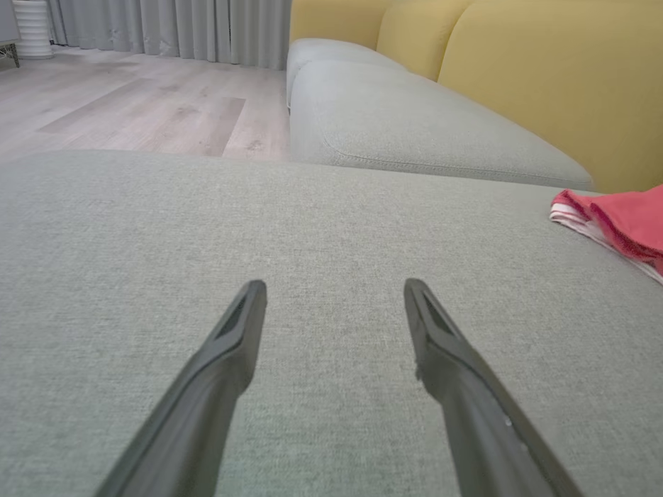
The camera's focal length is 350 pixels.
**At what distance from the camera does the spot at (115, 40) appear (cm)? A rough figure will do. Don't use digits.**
Three hundred seven centimetres

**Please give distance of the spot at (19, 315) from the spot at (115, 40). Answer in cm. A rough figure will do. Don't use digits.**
Three hundred eighty-nine centimetres

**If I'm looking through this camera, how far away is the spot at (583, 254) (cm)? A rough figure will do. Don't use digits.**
Twenty-seven centimetres

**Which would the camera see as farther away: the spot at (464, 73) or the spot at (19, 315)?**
The spot at (464, 73)

